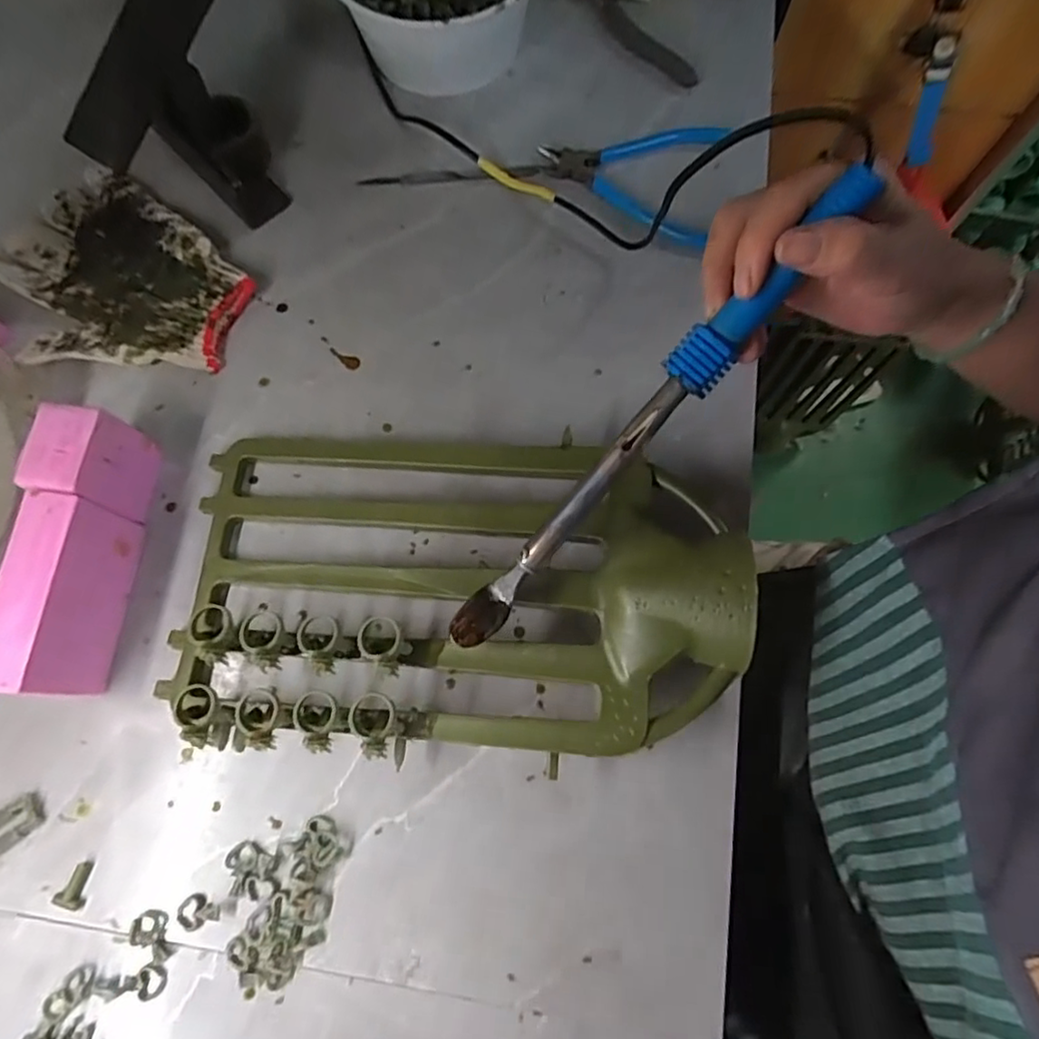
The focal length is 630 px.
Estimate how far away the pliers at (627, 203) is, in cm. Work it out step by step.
Edges: (539, 147), (710, 146)
Real span parallel to the image plane ≈ 13.2 cm
Span in the image = √((710 - 539)² + (147 - 146)²) = 171 px
Distance = focal length · real span / span in the image = 630 · 13.2 / 171 = 48.6 cm
